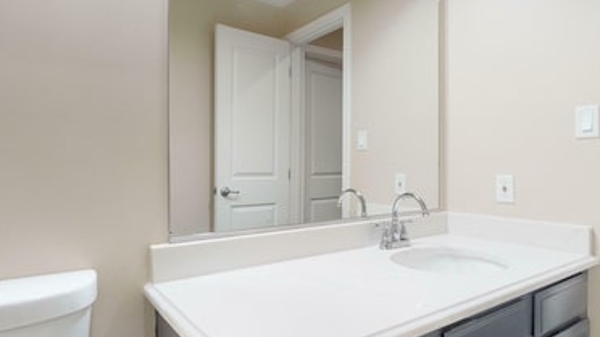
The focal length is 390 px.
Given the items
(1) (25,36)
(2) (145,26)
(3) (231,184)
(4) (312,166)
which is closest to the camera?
(1) (25,36)

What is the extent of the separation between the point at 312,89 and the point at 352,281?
785mm

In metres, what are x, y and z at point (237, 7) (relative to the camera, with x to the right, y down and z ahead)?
(-0.22, -0.55, 1.33)

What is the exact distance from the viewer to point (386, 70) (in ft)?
5.89

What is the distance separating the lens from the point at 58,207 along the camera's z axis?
91 centimetres

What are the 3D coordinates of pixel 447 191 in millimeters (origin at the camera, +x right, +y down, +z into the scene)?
(675, 106, 1890)

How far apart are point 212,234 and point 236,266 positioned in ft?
0.39

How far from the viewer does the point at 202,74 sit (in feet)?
3.98

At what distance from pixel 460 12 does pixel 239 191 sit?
1.31 meters

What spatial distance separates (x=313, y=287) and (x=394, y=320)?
256 millimetres

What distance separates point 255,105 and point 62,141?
0.65 meters

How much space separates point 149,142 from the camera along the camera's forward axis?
3.41 ft

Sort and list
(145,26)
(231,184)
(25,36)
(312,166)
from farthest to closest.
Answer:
(312,166) > (231,184) > (145,26) > (25,36)

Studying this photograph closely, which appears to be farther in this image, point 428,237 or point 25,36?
point 428,237

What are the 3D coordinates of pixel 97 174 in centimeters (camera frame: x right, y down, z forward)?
(-52, 2, 96)

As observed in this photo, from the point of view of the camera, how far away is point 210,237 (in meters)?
1.15

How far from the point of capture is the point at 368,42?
1.75m

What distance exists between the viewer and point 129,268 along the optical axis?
101 centimetres

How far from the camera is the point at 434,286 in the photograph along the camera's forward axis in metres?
1.07

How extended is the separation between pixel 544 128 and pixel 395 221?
67 centimetres

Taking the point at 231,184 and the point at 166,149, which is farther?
the point at 231,184

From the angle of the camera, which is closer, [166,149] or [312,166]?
[166,149]

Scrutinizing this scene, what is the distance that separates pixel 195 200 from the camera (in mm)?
1160
